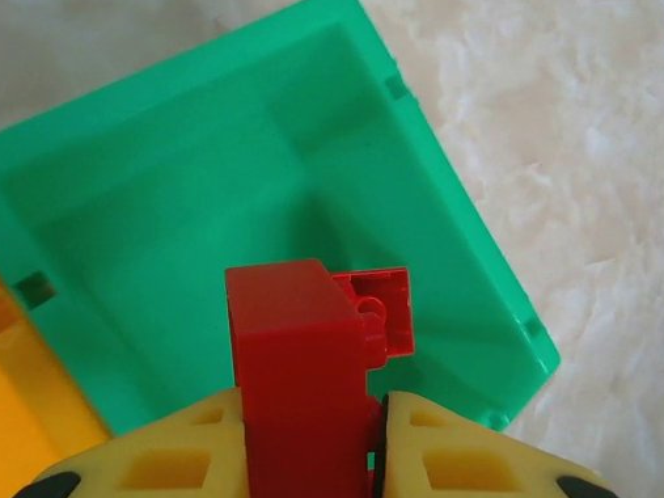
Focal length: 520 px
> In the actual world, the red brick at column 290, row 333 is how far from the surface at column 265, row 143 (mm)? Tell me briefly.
About 151mm.
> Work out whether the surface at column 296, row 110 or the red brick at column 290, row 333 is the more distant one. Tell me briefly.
The surface at column 296, row 110.
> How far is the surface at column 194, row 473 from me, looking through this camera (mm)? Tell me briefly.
It's roughly 71mm from the lens.
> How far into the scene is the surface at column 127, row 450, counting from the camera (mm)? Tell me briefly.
It's roughly 69mm from the lens.
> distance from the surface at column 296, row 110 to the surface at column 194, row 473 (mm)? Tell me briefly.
Approximately 151mm.
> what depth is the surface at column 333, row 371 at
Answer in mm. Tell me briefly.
Approximately 80mm.
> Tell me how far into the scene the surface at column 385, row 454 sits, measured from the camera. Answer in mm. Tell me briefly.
I'd say 71mm.
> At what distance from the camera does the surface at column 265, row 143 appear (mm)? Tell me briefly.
215mm.
